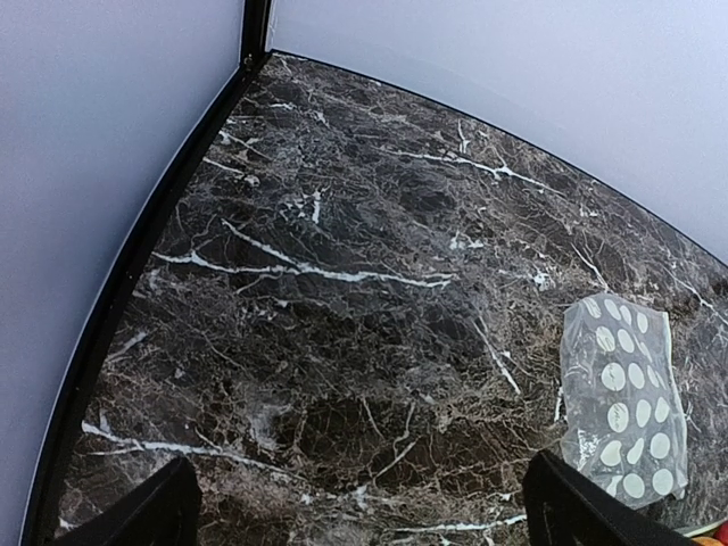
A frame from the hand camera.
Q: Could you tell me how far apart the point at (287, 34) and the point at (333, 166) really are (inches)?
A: 10.1 in.
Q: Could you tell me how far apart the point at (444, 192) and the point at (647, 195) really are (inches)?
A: 18.1 in.
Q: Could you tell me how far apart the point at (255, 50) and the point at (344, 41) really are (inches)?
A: 5.0 in.
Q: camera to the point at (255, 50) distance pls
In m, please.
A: 0.485 m.
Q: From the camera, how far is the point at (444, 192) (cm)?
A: 43.6 cm.
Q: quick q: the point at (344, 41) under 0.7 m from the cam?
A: Yes.
